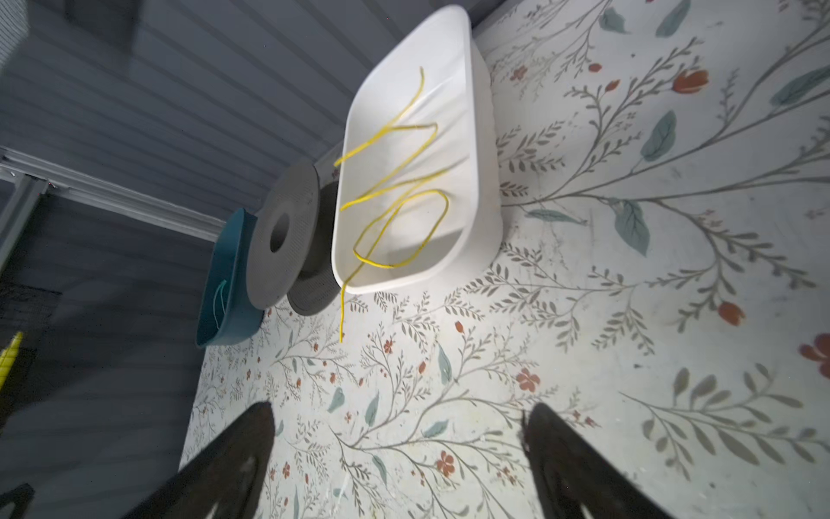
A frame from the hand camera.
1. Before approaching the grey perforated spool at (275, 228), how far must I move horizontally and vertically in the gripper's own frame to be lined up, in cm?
17.7 to the left, then 7.2 down
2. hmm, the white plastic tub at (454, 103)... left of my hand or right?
right
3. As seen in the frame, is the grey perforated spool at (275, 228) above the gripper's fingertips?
yes
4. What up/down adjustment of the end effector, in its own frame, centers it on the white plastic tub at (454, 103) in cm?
8.1 up
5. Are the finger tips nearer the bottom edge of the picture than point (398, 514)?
no
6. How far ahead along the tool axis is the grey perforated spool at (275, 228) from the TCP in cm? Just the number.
33.4
